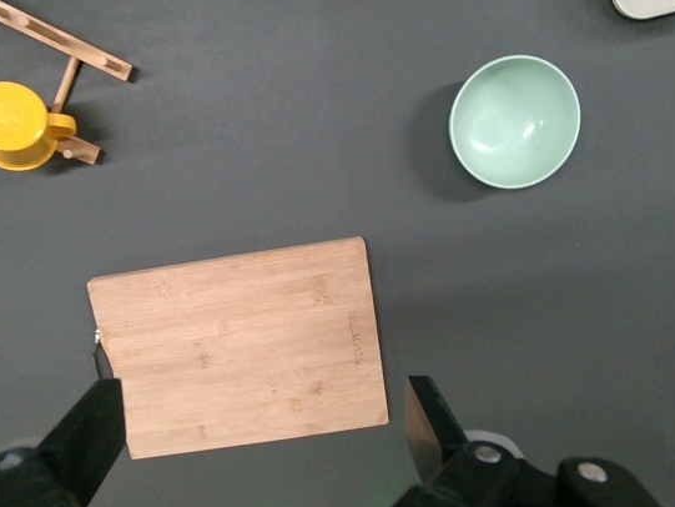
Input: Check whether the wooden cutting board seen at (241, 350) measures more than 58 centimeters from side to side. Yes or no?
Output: No
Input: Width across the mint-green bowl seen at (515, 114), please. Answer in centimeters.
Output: 13.2 centimeters
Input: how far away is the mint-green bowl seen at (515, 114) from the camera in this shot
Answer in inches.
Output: 21.1 inches
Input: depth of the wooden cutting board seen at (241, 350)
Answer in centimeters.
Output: 58.3 centimeters
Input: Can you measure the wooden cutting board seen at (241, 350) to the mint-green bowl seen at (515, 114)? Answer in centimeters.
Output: 41.7 centimeters
